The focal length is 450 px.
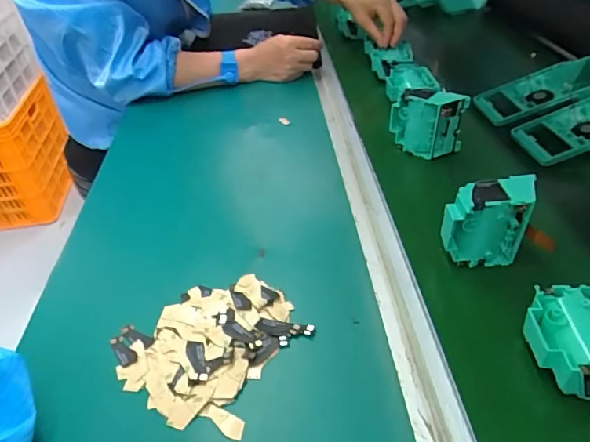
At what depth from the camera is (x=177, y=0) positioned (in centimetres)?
80.0

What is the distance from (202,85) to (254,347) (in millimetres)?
525

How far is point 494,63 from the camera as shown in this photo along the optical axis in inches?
44.08

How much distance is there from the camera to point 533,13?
108.0 cm

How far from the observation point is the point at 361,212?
48.4cm

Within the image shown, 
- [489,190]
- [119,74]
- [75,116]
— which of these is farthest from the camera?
[75,116]

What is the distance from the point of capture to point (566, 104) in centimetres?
59.9

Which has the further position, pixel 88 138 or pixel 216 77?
pixel 88 138

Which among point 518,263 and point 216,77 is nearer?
point 518,263

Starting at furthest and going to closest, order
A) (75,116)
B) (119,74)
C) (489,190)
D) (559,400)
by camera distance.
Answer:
1. (75,116)
2. (119,74)
3. (489,190)
4. (559,400)

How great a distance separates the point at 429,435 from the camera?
29.8 cm

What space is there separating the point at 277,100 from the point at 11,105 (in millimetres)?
1184

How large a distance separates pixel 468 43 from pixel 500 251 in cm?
87.7

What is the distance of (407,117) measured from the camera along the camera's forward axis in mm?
564

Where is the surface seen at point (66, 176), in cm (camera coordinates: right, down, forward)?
(-89.0, -17.3, 175.7)

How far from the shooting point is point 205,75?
0.759 m

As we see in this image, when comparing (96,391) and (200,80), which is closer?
(96,391)

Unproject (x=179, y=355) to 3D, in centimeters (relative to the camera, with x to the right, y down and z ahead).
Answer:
(-8.9, 10.4, 34.7)

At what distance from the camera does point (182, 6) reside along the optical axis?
81.6 cm

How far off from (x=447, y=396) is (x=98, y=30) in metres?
0.643

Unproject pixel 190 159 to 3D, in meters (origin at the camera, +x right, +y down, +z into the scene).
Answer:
(-0.156, -0.092, 0.671)

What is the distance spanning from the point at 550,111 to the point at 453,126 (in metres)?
0.162

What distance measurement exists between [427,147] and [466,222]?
20.3 cm
